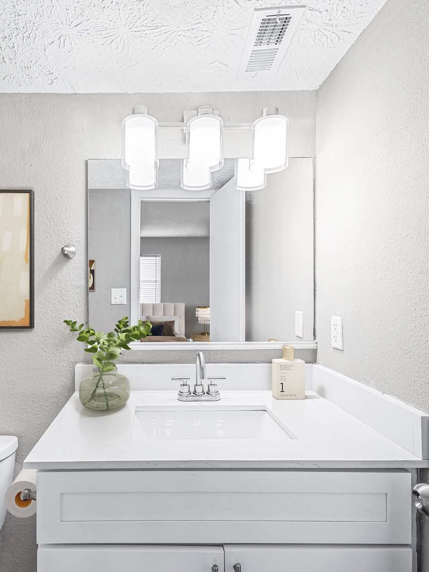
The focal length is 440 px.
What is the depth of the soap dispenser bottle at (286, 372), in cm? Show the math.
Opposite edges: (288, 345), (288, 399)
Actual size ≈ 19.4 cm
Size in pixels = 399 - 345 = 54 px
Distance = focal length · actual size / size in pixels = 440 · 19.4 / 54 = 158.1 cm
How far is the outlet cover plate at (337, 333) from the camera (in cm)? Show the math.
Opposite edges: (336, 316), (337, 349)
Actual size ≈ 11.5 cm
Size in pixels = √((337 - 336)² + (349 - 316)²) = 33 px
Distance = focal length · actual size / size in pixels = 440 · 11.5 / 33 = 153.3 cm
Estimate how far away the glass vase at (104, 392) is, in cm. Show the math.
Opposite edges: (78, 389), (130, 389)
Actual size ≈ 17.1 cm
Size in pixels = 130 - 78 = 52 px
Distance = focal length · actual size / size in pixels = 440 · 17.1 / 52 = 144.7 cm
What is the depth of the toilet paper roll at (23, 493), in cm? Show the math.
Opposite edges: (22, 468), (21, 518)
Actual size ≈ 13.3 cm
Size in pixels = √((22 - 21)² + (518 - 468)²) = 50 px
Distance = focal length · actual size / size in pixels = 440 · 13.3 / 50 = 117.0 cm
